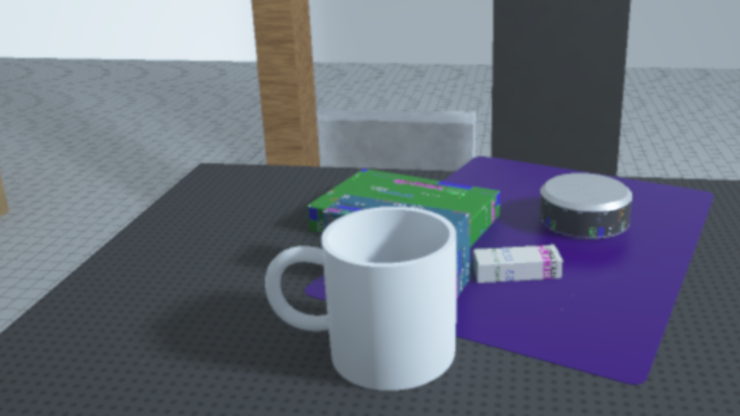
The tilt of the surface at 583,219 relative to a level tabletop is 90 degrees.
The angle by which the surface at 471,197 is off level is 0 degrees.
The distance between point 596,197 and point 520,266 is 12.1 centimetres.
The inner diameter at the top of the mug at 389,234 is 8.0 centimetres.
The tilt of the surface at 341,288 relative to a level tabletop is 90 degrees.
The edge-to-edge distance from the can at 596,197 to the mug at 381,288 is 18.2 centimetres.
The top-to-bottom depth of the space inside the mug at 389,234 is 8.2 centimetres.
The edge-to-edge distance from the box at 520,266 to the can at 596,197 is 4.9 centimetres.
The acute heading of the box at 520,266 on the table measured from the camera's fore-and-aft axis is 90 degrees.
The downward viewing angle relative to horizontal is 24 degrees.
